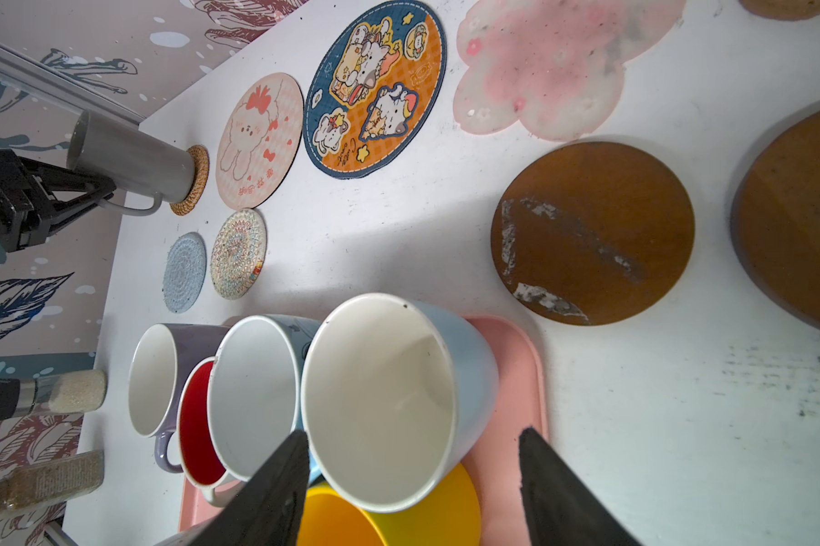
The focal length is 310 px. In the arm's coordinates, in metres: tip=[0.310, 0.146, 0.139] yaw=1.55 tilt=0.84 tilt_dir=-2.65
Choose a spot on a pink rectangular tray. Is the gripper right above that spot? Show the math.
Pink rectangular tray: pixel (518, 377)
Where the gripper would land: (442, 429)
Offset right in the picture ≈ 0.009 m
Offset up in the picture ≈ 0.012 m
Picture right, in the arm's axes = (cos(yaw), sin(yaw)) = (cos(1.55), sin(1.55)) = (0.021, 1.000)
Picture up, in the arm's axes = (-sin(yaw), cos(yaw)) = (-1.000, 0.021)
Move = offset right × picture right + offset up × picture up = 0.009 × (0.021, 1.000) + 0.012 × (-1.000, 0.021) = (-0.012, 0.009) m
New position = tip + move = (0.310, 0.146) + (-0.012, 0.009) = (0.298, 0.155) m
Length of the move = √((-0.012)² + 0.009²) = 0.015 m
Lined up (within 0.02 m)? 0.015 < 0.02, so yes
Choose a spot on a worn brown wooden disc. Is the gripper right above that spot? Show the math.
Worn brown wooden disc: pixel (593, 232)
Where the gripper would land: (442, 429)
Offset right in the picture ≈ 0.061 m
Offset up in the picture ≈ 0.094 m
Picture right, in the arm's axes = (cos(yaw), sin(yaw)) = (cos(1.55), sin(1.55)) = (0.021, 1.000)
Picture up, in the arm's axes = (-sin(yaw), cos(yaw)) = (-1.000, 0.021)
Move = offset right × picture right + offset up × picture up = 0.061 × (0.021, 1.000) + 0.094 × (-1.000, 0.021) = (-0.093, 0.063) m
New position = tip + move = (0.310, 0.146) + (-0.093, 0.063) = (0.217, 0.209) m
Length of the move = √((-0.093)² + 0.063²) = 0.112 m
Lined up (within 0.02 m)? 0.112 ≥ 0.02, so no
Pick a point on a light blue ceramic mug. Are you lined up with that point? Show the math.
Light blue ceramic mug: pixel (472, 373)
Where the gripper would land: (442, 429)
Offset right in the picture ≈ 0.007 m
Offset up in the picture ≈ 0.019 m
Picture right, in the arm's axes = (cos(yaw), sin(yaw)) = (cos(1.55), sin(1.55)) = (0.021, 1.000)
Picture up, in the arm's axes = (-sin(yaw), cos(yaw)) = (-1.000, 0.021)
Move = offset right × picture right + offset up × picture up = 0.007 × (0.021, 1.000) + 0.019 × (-1.000, 0.021) = (-0.019, 0.007) m
New position = tip + move = (0.310, 0.146) + (-0.019, 0.007) = (0.291, 0.153) m
Length of the move = √((-0.019)² + 0.007²) = 0.02025 m
Lined up (within 0.02 m)? 0.02025 ≥ 0.02, so no
